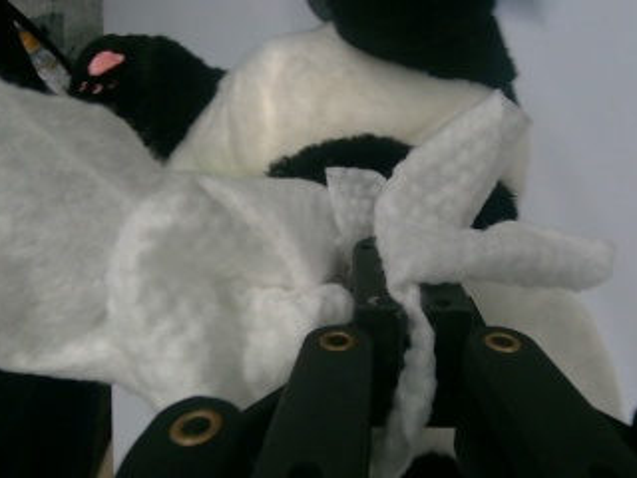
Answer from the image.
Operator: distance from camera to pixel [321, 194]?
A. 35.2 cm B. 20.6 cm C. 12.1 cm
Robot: C
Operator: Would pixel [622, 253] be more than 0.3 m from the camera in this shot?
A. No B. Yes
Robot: A
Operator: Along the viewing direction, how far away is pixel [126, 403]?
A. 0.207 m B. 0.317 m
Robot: A
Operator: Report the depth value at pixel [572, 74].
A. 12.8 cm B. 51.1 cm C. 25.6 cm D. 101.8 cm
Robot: C
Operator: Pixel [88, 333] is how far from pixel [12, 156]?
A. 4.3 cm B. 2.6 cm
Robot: A
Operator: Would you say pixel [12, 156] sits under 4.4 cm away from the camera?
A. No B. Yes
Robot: A
